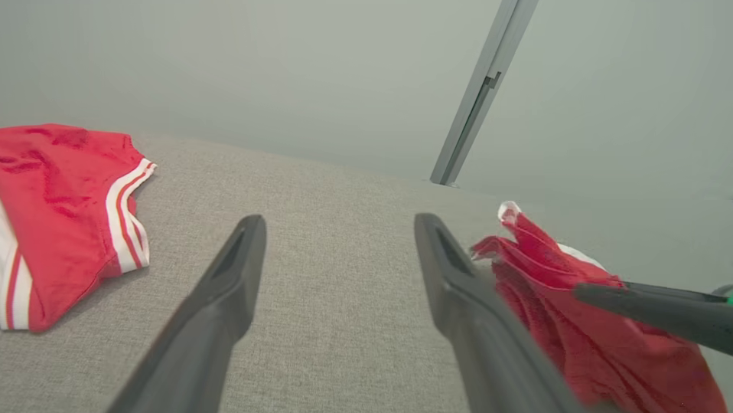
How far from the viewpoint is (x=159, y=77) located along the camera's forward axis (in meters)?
0.693

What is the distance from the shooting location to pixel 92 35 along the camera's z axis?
0.638 m

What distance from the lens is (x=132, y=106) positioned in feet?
2.346

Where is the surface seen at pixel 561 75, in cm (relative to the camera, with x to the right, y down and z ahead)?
(40.3, -27.1, 78.5)

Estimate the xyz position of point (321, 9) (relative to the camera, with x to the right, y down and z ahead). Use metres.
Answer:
(-0.081, -0.354, 0.664)

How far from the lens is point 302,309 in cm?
27.4

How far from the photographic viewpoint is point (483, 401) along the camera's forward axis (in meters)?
0.066

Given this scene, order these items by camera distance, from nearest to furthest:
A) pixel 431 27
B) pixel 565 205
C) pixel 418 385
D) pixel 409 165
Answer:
pixel 418 385 → pixel 431 27 → pixel 409 165 → pixel 565 205

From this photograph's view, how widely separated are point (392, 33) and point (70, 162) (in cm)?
58.4

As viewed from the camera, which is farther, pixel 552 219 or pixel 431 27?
pixel 431 27

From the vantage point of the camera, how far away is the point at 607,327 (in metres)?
0.253

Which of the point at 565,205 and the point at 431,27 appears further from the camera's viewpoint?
the point at 565,205

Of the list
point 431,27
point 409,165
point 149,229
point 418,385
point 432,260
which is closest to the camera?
point 432,260

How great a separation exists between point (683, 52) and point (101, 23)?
114.4 cm

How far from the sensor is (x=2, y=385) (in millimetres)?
183

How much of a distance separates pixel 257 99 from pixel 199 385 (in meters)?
0.741

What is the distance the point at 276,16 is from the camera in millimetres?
661

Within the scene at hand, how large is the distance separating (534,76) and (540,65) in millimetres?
23

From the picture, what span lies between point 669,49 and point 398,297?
0.856 m

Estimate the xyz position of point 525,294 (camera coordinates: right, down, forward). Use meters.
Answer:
(0.124, 0.069, 0.300)

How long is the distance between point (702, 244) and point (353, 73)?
1.092 metres

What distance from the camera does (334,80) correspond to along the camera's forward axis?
0.733m

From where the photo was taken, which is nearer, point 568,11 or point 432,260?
point 432,260
